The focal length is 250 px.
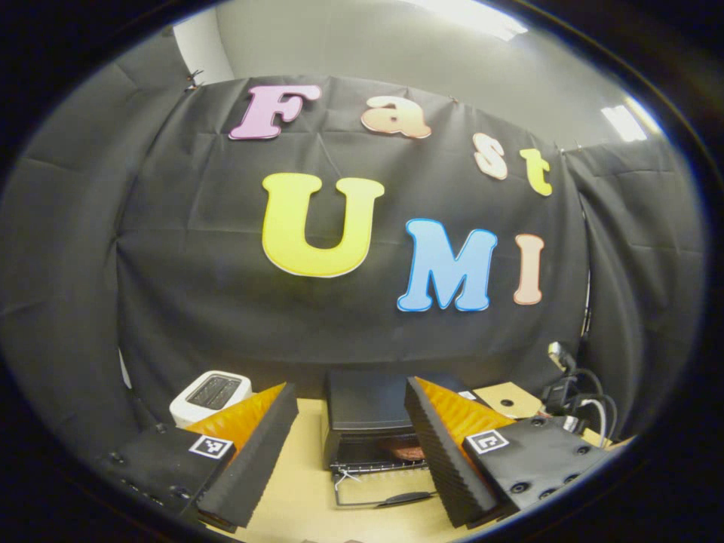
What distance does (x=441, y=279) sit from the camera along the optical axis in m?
0.74

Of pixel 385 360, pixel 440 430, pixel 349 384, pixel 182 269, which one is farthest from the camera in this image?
pixel 385 360

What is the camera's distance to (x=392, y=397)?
451mm

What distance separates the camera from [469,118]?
0.76 m

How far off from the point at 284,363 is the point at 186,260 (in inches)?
18.10

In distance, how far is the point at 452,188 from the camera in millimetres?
747

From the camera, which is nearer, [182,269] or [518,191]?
[182,269]

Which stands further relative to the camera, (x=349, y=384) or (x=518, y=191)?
(x=518, y=191)

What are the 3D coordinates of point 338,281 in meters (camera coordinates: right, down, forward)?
(-0.065, 0.033, 0.678)

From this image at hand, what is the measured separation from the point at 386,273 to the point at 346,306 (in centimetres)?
16.1

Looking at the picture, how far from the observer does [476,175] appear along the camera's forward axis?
0.77m

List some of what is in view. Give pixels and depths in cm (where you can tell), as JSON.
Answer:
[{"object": "oven", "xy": [369, 403], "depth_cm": 41.6}, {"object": "patty", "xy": [405, 451], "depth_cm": 38.5}, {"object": "door", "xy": [381, 494]}, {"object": "white toaster", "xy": [209, 394], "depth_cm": 38.6}]

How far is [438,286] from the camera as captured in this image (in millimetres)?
739

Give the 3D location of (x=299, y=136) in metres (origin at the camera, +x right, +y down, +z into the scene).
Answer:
(-0.194, -0.504, 0.658)

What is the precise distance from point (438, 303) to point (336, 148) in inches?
25.60

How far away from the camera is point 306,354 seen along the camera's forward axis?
658 mm

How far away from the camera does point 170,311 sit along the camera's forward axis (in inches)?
22.13

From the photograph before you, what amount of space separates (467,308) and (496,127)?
36.41 inches
